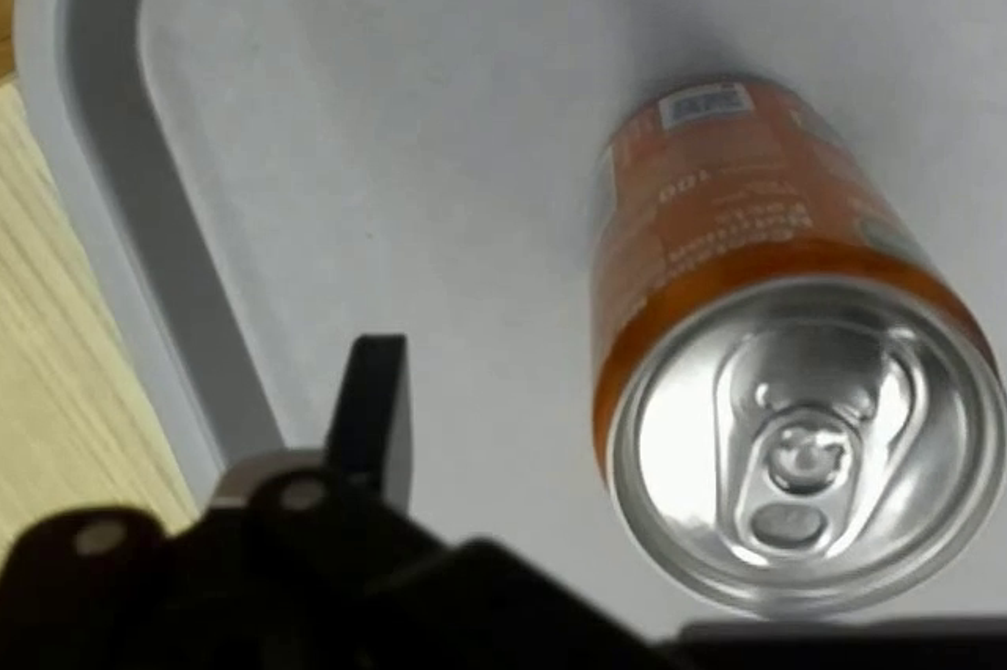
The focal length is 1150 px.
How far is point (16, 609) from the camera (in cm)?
9.6
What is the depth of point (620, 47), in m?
0.24
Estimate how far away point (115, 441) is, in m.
0.29
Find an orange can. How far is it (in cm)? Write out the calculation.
Pixel: (796, 401)
Edges: (605, 477), (914, 244)
Apparent size = sqrt((914 - 605)^2 + (477 - 244)^2) = 387 px
True size: about 5.3 cm
Distance from the camera = focal length * true size / apparent size = 1150 * 5.3 / 387 = 15.7 cm
